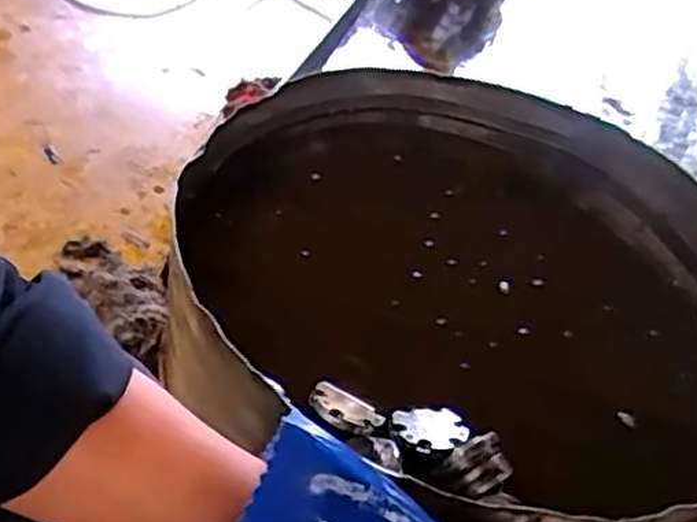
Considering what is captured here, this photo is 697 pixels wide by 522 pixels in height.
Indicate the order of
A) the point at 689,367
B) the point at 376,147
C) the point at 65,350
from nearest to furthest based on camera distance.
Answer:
the point at 65,350 → the point at 689,367 → the point at 376,147

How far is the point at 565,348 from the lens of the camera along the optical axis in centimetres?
69.8

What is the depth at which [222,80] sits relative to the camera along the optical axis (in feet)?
4.341

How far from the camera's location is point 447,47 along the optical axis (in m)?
1.331

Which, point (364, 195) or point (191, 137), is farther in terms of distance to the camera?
point (191, 137)

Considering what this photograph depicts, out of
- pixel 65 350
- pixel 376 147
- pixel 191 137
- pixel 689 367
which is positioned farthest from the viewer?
pixel 191 137

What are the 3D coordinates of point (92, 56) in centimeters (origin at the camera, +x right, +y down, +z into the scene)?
(-42.7, -33.6, 138.0)

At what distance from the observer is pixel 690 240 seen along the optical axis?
2.661 ft

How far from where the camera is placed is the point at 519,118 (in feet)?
2.782

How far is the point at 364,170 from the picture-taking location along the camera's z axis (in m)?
0.794

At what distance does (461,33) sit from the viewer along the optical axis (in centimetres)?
129.4

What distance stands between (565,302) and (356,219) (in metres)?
0.198

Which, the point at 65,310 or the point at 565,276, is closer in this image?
the point at 65,310

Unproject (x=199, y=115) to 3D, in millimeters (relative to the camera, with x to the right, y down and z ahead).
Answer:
(-233, -222, 1290)

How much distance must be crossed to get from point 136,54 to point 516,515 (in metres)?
1.114

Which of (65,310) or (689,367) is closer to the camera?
(65,310)

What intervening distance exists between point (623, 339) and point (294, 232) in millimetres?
297

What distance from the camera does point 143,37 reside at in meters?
1.420

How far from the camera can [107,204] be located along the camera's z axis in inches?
43.40

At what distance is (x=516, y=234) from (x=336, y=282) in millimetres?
180

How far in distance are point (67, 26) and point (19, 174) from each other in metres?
0.418

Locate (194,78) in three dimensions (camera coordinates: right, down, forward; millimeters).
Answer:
(-248, -286, 1330)

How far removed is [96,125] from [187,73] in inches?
7.59
